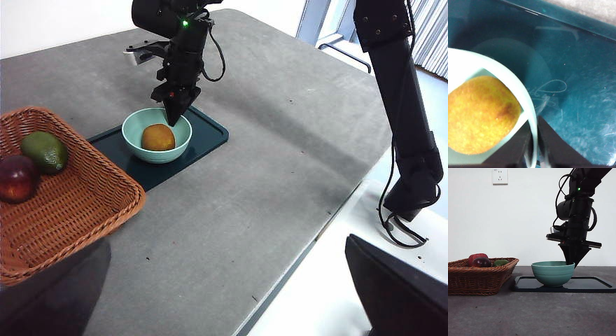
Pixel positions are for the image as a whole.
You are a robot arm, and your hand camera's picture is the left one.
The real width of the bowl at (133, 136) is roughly 0.123 m.
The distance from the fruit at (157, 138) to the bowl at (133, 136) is 0.059 m.
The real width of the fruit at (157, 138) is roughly 0.057 m.
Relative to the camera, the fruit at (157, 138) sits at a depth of 0.563 m.
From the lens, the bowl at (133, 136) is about 0.593 m away.
